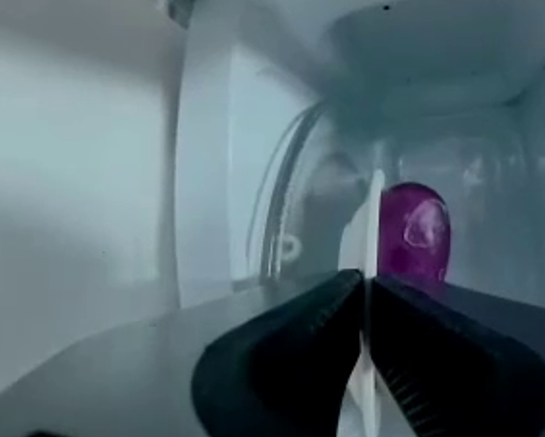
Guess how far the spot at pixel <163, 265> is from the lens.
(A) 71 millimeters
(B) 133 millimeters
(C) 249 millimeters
(B) 133 millimeters
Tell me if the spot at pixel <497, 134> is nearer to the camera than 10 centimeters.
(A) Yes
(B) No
(B) No
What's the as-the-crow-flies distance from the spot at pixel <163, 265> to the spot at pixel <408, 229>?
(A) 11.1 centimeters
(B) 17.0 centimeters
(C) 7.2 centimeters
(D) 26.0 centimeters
(A) 11.1 centimeters
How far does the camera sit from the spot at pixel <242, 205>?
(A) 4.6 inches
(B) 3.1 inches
(A) 4.6 inches
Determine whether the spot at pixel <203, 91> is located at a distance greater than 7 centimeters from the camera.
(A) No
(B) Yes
(B) Yes
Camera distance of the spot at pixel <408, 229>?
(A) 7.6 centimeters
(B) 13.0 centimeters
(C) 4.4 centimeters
(B) 13.0 centimeters
